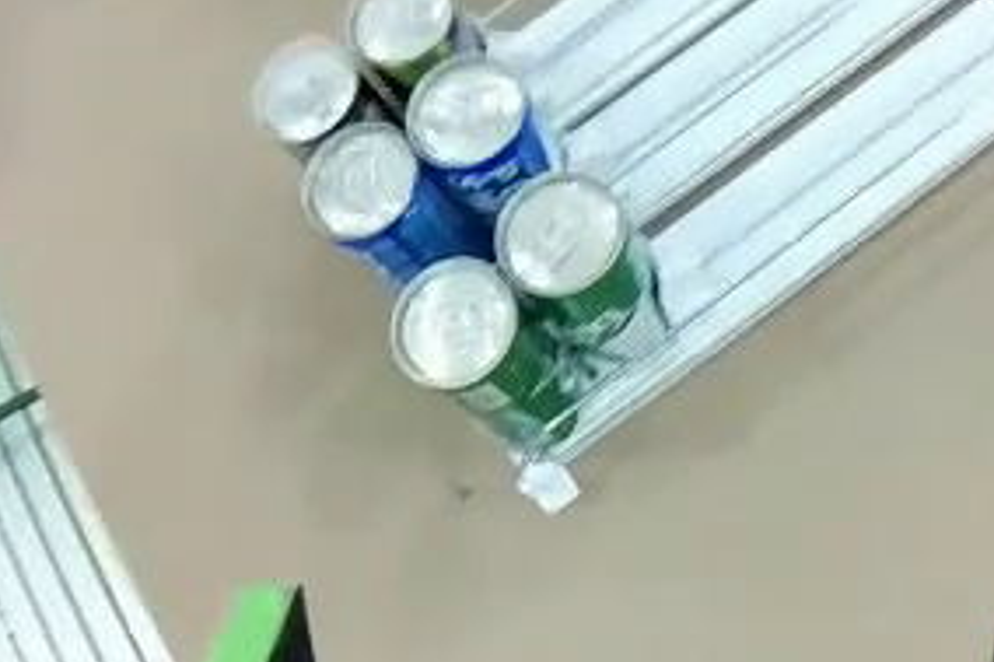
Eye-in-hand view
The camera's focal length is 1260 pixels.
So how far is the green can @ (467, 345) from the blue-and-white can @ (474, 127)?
9.3 cm.

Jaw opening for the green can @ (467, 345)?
4.2 cm.

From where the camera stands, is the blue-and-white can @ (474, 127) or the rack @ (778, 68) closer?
The blue-and-white can.

